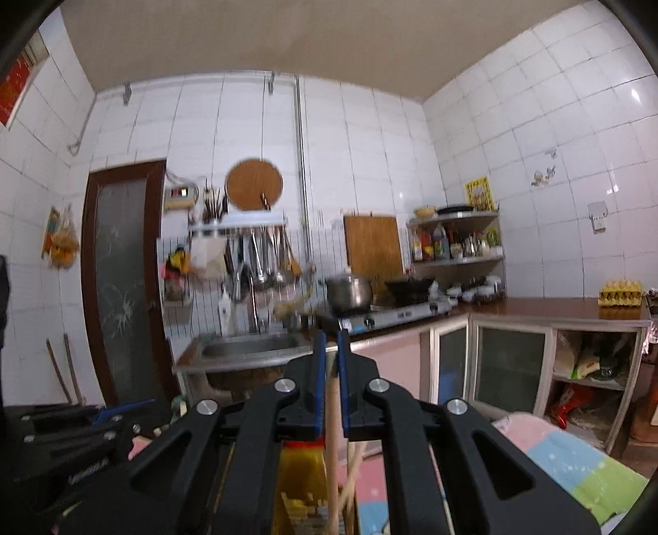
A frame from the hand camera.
greater camera distance (the yellow box @ (x=302, y=465), the surface at (x=467, y=326)) = the surface at (x=467, y=326)
estimated 3D distance, the yellow box @ (x=302, y=465) to the surface at (x=467, y=326) = 1.42 meters
lens-to-surface at (x=292, y=243) distance = 1.54 meters
the surface at (x=438, y=266) distance to camera = 1.87 meters
